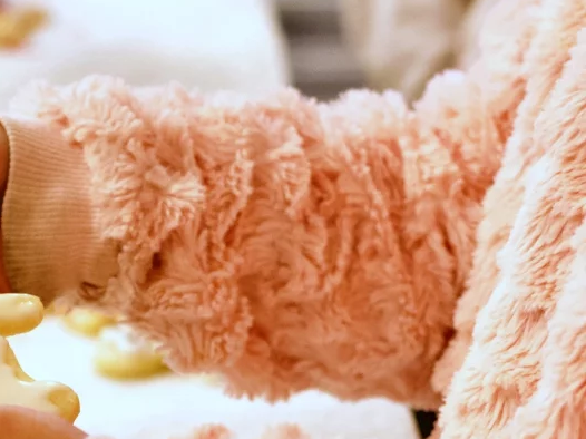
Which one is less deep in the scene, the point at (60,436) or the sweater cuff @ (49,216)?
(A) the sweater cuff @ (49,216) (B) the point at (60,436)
B
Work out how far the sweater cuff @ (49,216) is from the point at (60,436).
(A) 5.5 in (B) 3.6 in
A
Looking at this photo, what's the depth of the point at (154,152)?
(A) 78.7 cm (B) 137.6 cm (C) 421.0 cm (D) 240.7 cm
A
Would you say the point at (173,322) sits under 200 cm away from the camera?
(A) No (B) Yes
B
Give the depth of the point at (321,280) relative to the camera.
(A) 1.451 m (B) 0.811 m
B
